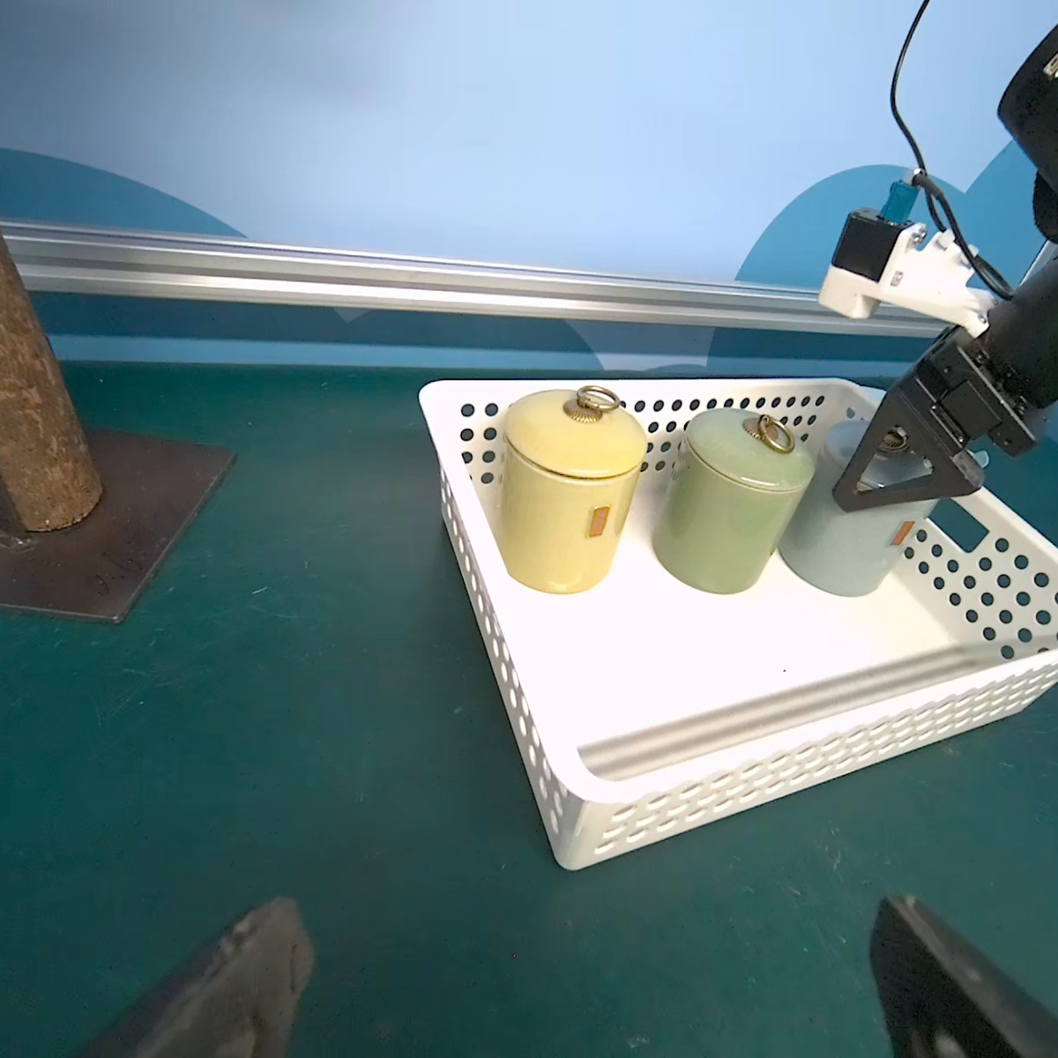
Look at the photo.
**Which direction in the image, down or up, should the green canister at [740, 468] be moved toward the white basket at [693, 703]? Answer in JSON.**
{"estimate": "down"}

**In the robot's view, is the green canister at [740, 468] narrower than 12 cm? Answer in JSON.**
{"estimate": true}

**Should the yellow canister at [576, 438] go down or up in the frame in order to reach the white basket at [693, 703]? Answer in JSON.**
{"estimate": "down"}

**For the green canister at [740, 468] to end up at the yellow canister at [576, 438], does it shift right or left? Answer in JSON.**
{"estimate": "left"}

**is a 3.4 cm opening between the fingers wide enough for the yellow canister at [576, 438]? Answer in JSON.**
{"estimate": false}

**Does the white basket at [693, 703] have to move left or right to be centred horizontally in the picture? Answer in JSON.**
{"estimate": "left"}

